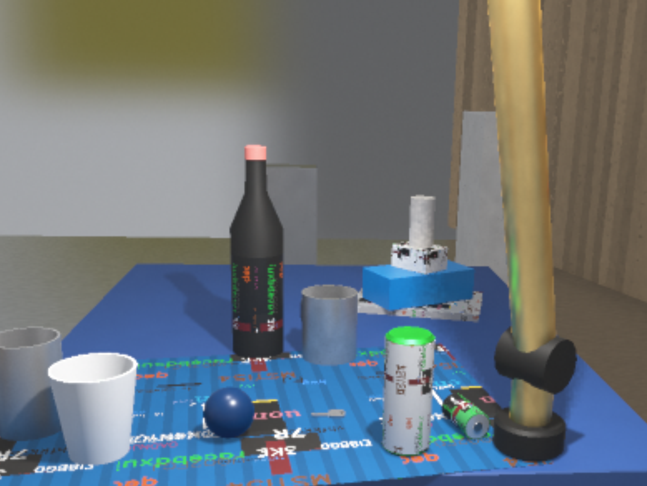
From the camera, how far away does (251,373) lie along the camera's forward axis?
41.05 inches

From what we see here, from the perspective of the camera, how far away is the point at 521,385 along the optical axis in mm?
790

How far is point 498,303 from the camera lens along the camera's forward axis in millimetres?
1397

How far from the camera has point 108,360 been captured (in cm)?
83.9

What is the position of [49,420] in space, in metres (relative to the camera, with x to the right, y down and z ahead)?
(-0.304, 0.198, 0.854)

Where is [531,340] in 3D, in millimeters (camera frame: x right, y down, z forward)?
(217, 101, 768)

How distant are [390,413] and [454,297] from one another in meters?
0.59

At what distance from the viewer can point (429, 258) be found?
1.32 metres

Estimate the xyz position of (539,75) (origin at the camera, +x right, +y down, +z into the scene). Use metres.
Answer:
(0.197, -0.152, 0.684)

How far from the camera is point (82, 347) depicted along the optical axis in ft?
3.78

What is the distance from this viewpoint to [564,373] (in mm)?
782

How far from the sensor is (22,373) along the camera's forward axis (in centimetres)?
83.1

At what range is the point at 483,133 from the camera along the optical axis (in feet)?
9.15

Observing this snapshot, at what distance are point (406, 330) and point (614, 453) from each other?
0.895ft

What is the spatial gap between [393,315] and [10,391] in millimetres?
669
